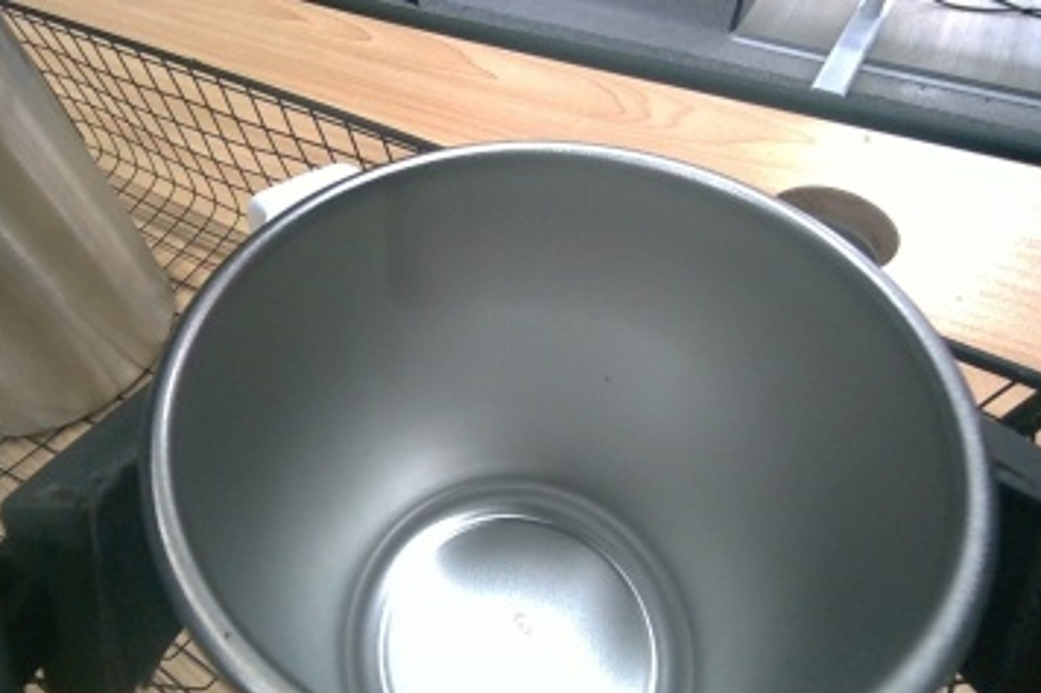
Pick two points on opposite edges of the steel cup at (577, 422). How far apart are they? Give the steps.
Real span: about 8.2 cm
Edges: (153, 422), (978, 422)
Apparent span = 978 - 153 = 825 px
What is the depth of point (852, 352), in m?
0.077
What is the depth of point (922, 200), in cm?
25.7
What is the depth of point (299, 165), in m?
0.294
